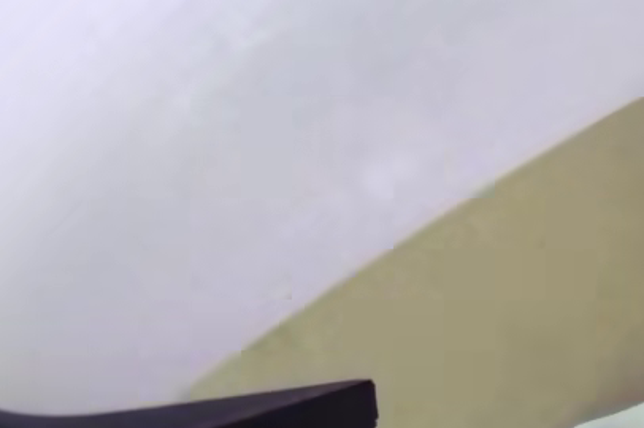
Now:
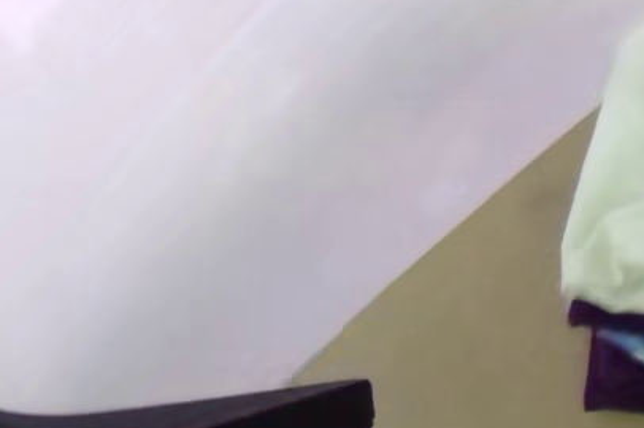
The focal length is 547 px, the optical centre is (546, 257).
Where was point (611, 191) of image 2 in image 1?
out of view
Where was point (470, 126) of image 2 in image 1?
[568, 29]
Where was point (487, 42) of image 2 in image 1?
out of view
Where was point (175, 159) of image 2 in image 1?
out of view
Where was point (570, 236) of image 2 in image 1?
out of view
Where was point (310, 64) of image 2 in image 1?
out of view
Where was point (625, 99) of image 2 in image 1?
out of view
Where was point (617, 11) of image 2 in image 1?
out of view
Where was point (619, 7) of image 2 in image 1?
out of view
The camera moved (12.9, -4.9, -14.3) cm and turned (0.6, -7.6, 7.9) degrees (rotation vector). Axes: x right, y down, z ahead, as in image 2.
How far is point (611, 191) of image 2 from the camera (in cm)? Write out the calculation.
Same point in image 1: out of view, so can't triangulate
Depth by eye ≈ 25.8 cm
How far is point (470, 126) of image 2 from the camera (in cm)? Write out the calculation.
Same point in image 1: (568, 29)
Lens distortion: too large to triangulate
Depth by eye ≈ 56.3 cm
